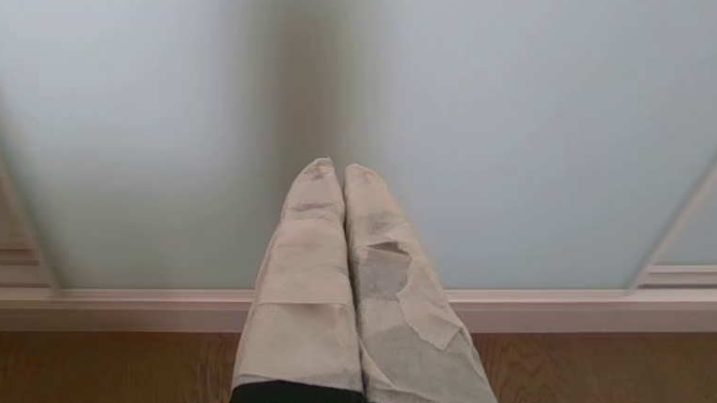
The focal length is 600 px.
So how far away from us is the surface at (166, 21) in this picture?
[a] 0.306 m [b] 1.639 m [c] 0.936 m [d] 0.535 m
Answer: d
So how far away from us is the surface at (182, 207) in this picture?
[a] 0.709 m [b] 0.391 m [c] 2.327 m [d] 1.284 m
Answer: a
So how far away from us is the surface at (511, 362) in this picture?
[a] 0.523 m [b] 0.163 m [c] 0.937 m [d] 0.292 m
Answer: c
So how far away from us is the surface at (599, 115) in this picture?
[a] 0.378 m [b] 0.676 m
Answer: b
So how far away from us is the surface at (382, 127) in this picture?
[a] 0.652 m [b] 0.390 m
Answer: a
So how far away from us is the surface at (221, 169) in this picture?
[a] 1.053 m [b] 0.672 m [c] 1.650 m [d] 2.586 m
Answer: b
